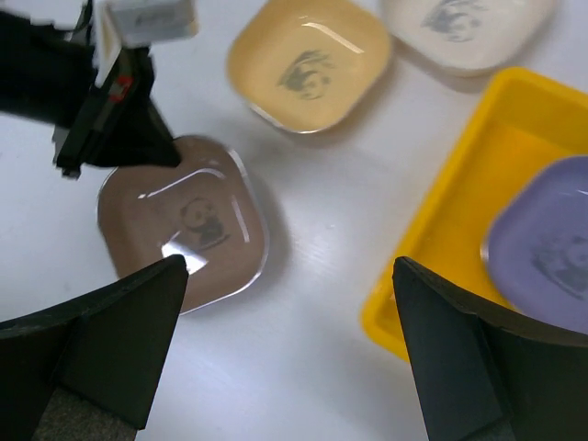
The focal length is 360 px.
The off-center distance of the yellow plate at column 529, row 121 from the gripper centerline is 20.6 cm right.
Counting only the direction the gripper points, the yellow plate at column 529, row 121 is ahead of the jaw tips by 18.9 cm.
